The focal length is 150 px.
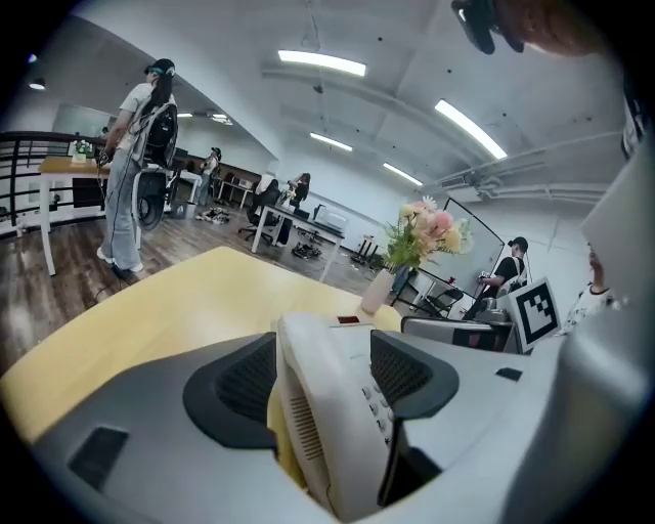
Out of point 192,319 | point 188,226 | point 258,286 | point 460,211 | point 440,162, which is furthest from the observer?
point 440,162

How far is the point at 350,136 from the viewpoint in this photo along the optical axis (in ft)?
13.16

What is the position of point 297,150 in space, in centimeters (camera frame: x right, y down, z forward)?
(-111.3, -414.1, 516.0)

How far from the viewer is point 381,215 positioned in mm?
5536

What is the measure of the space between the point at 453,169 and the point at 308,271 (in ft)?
15.19

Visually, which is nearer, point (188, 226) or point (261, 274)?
point (261, 274)

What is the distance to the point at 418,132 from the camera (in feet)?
8.73

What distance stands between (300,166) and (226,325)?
20.801ft

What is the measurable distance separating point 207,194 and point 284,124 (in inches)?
135.13

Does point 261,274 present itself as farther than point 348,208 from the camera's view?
No

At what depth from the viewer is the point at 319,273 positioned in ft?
8.92

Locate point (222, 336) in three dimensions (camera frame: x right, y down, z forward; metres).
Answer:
(-0.157, 0.117, 0.194)

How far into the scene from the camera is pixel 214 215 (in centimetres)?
288.9

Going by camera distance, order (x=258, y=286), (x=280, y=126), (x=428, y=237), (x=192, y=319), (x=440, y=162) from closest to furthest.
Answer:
(x=192, y=319) < (x=428, y=237) < (x=258, y=286) < (x=440, y=162) < (x=280, y=126)

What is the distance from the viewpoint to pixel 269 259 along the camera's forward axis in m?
2.35

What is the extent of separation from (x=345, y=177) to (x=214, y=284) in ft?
19.52

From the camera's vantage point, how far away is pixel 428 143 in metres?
2.84

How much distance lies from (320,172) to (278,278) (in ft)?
19.42

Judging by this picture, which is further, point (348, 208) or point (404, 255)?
point (348, 208)

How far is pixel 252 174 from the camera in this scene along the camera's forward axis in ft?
18.21

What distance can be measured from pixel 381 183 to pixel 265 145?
4167 mm

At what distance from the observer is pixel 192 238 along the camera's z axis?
181.9 cm

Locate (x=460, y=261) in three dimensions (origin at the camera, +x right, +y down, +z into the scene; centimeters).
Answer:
(172.9, 3.1, 164.1)
